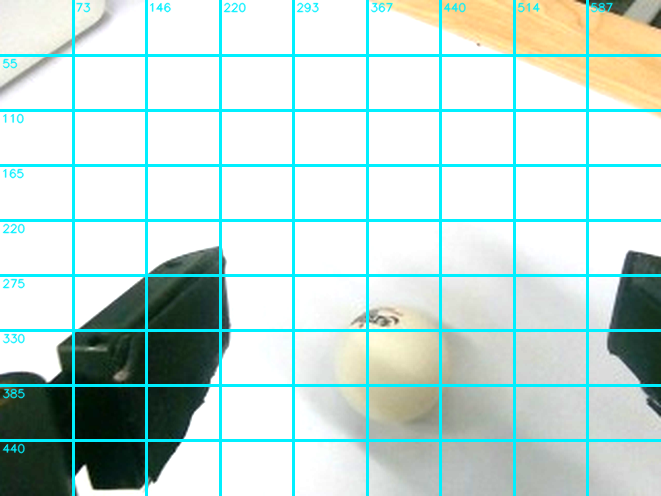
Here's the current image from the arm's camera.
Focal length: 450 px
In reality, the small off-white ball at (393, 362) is 1.5 inches wide.
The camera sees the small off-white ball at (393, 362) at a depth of 5.7 inches.
